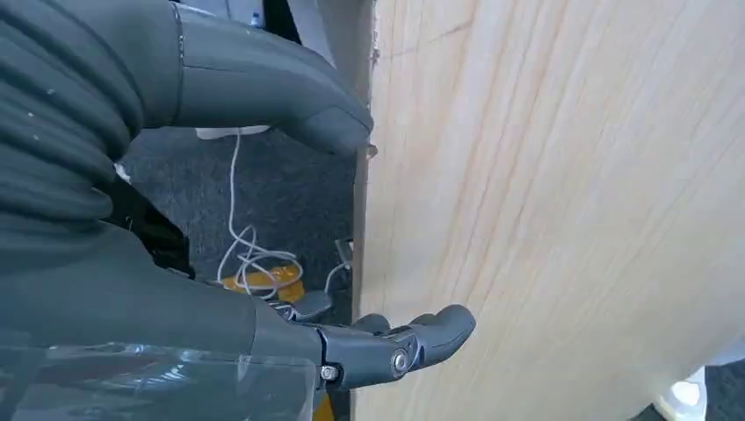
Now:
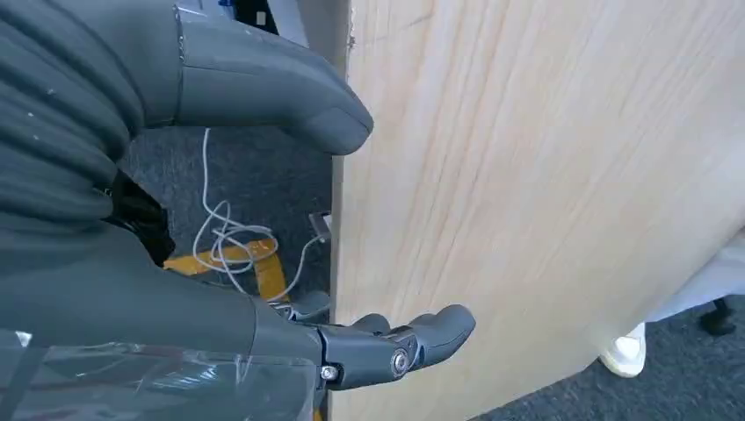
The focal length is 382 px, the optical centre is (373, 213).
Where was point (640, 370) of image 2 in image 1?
[701, 420]
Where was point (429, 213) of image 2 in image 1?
[465, 252]
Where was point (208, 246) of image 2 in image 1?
[233, 272]
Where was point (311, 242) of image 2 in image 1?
[336, 269]
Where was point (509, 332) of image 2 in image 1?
[552, 379]
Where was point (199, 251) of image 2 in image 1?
[224, 276]
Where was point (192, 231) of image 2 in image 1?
[218, 256]
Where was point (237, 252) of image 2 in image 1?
[261, 278]
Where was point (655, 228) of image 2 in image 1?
[725, 265]
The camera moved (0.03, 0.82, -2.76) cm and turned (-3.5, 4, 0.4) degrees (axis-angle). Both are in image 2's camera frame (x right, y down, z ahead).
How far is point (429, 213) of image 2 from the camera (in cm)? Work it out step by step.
Match in image 1: (465, 252)
Lens distortion: small
Without the rotation = (465, 252) rotated by (3.5, -4, -0.4) degrees = (437, 228)
Disparity in y = 228 - 213 = 15 px
Pixels from centre = 228 - 213 = 15 px
Depth = (focal length * move down - pixels from centre * move ahead) / disparity = (382 * 0.82 - 15 * (-2.76)) / 15 = (313.24 - (-41.4)) / 15 = 354.64 / 15 = 23.6 cm
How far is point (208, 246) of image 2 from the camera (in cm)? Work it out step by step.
Match in image 1: (233, 272)
Lens distortion: small
Without the rotation = (233, 272) rotated by (3.5, -4, -0.4) degrees = (203, 251)
Disparity in x = 203 - 208 = -5 px, too small to triangulate
Depth ≈ 93.1 cm
